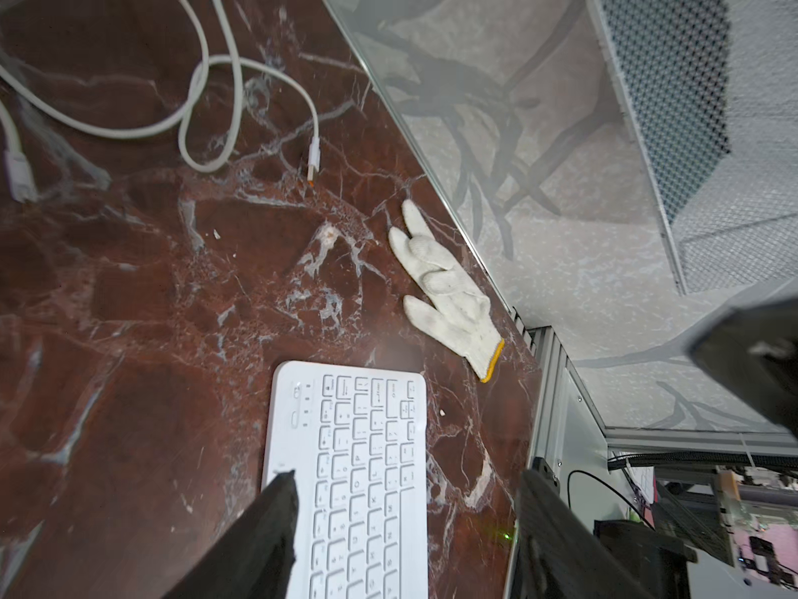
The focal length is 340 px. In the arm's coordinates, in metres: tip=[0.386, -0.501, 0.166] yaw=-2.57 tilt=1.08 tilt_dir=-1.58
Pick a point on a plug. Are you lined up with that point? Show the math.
Plug: at (24, 194)
Going straight down, the gripper lands at: (219, 459)
Offset right in the image ≈ -0.108 m
Offset up in the image ≈ 0.111 m
Image right, in the arm's axes = (cos(yaw), sin(yaw)) = (cos(-2.57), sin(-2.57)) = (-0.841, -0.541)
Image up, in the arm's axes = (-sin(yaw), cos(yaw)) = (0.541, -0.841)
Move = offset right × image right + offset up × image up = -0.108 × (-0.841, -0.541) + 0.111 × (0.541, -0.841) = (0.151, -0.035) m
Goal = tip + move = (0.386, -0.501) + (0.151, -0.035) = (0.537, -0.536) m
Distance to move = √(0.151² + (-0.035)²) = 0.155 m
Lined up (within 0.02 m)? 0.155 ≥ 0.02, so no
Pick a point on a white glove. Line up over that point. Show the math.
White glove: at (456, 323)
Going straight down, the gripper lands at: (219, 459)
Offset right in the image ≈ 0.224 m
Offset up in the image ≈ 0.120 m
Image right, in the arm's axes = (cos(yaw), sin(yaw)) = (cos(-2.57), sin(-2.57)) = (-0.841, -0.541)
Image up, in the arm's axes = (-sin(yaw), cos(yaw)) = (0.541, -0.841)
Move = offset right × image right + offset up × image up = 0.224 × (-0.841, -0.541) + 0.120 × (0.541, -0.841) = (-0.123, -0.222) m
Goal = tip + move = (0.386, -0.501) + (-0.123, -0.222) = (0.263, -0.723) m
Distance to move = √((-0.123)² + (-0.222)²) = 0.254 m
Lined up to begin with (within 0.02 m)? 0.254 ≥ 0.02, so no
